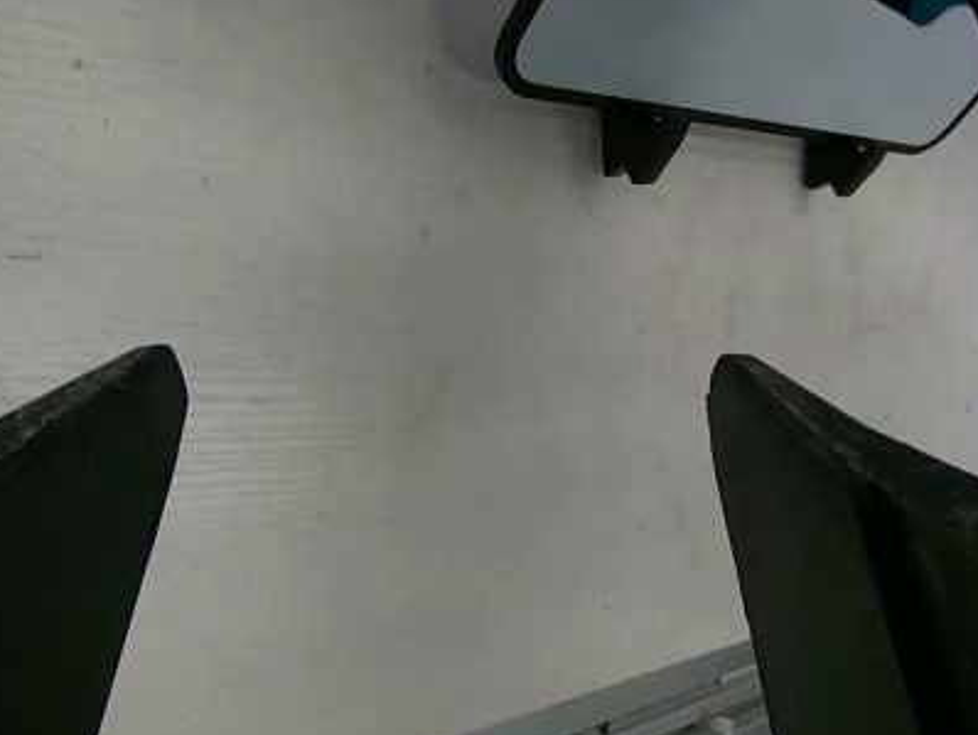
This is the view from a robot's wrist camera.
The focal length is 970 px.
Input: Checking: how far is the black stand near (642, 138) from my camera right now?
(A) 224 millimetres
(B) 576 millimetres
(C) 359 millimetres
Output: C
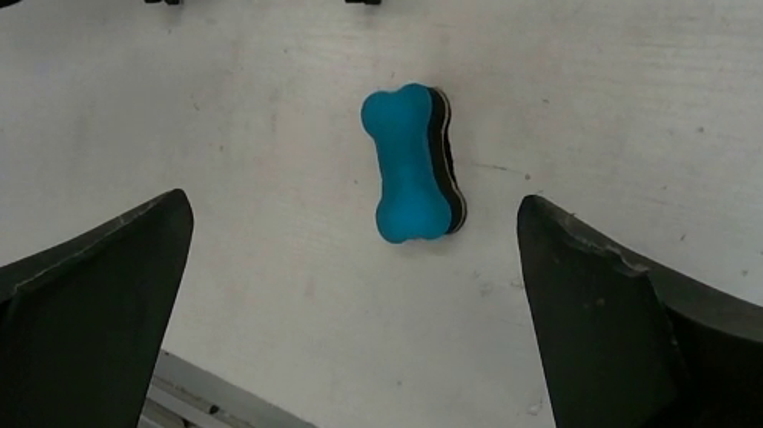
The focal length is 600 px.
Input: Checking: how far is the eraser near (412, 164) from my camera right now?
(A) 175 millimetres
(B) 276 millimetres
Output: B
